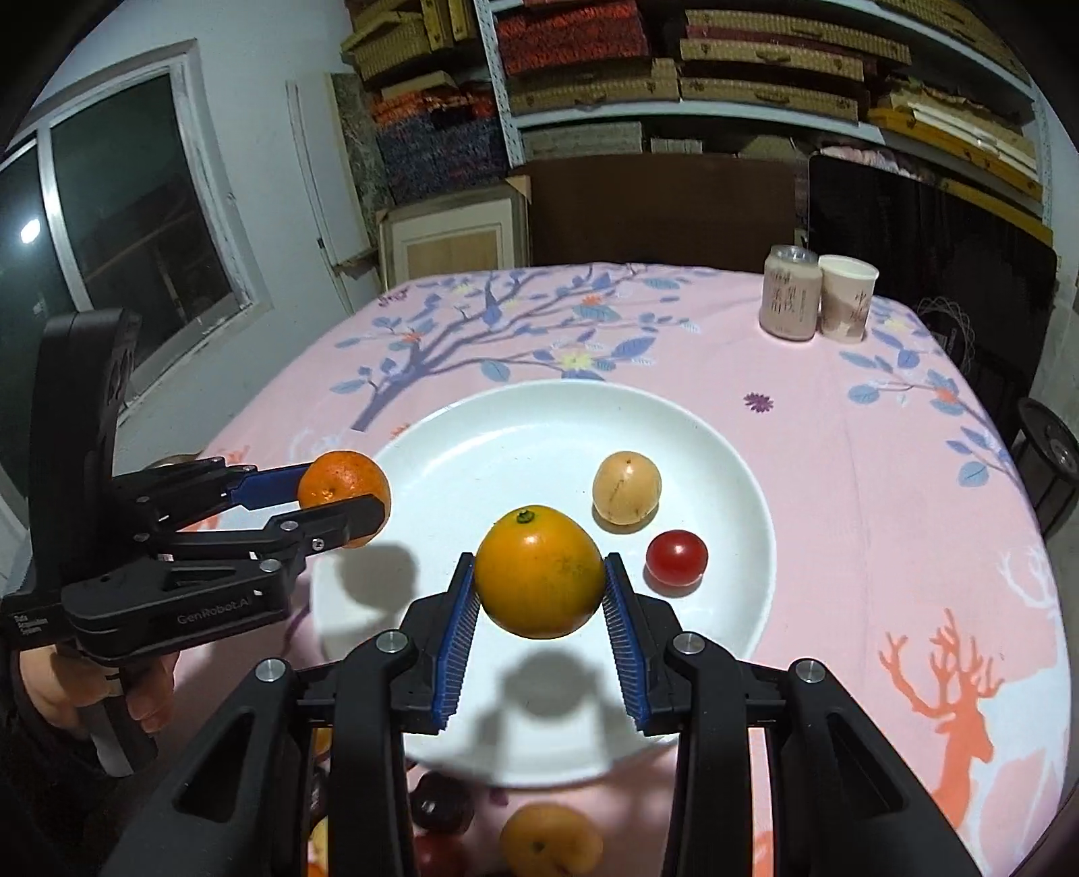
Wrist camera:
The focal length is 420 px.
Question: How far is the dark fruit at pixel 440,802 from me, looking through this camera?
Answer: Approx. 12.6 centimetres.

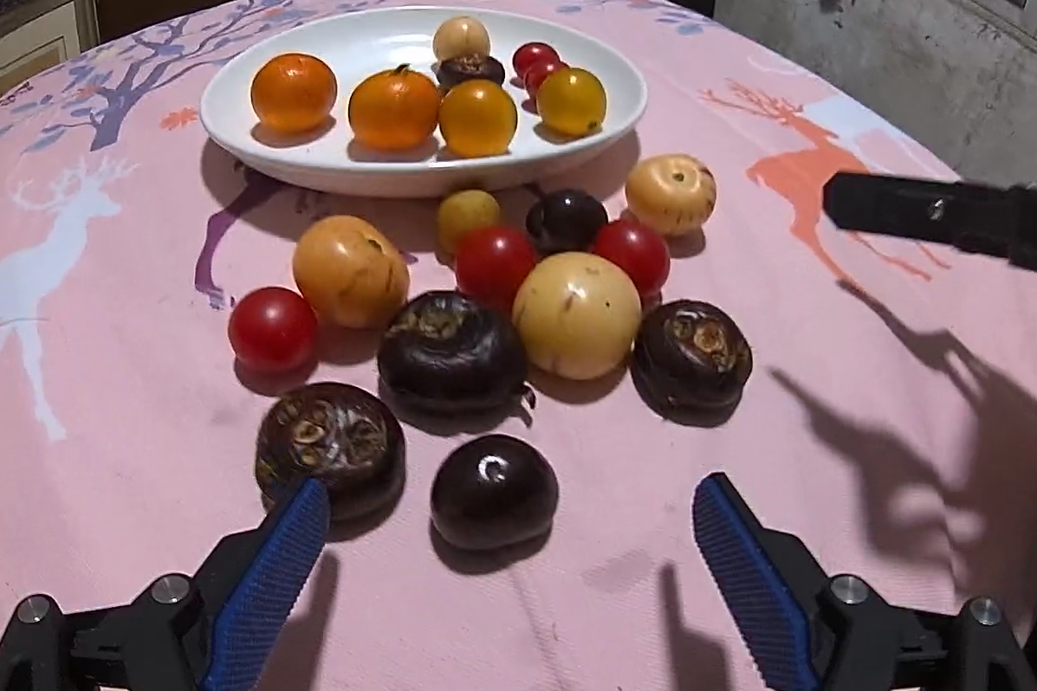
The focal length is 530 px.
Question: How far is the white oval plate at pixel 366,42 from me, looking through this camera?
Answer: Approx. 34.1 centimetres.

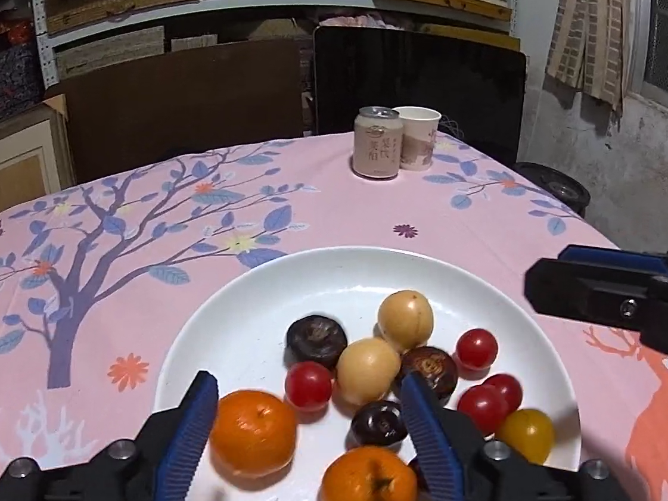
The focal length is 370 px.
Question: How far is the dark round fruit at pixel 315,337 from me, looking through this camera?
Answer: Approx. 22.9 centimetres.

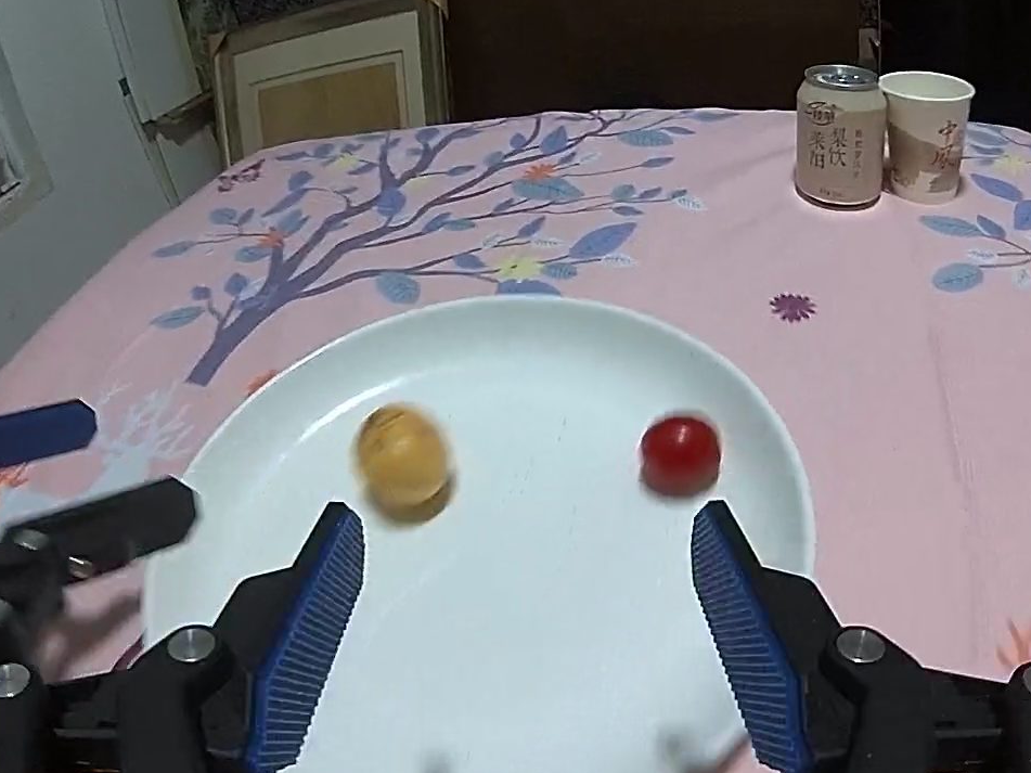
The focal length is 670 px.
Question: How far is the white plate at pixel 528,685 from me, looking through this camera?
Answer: Approx. 20.7 centimetres.

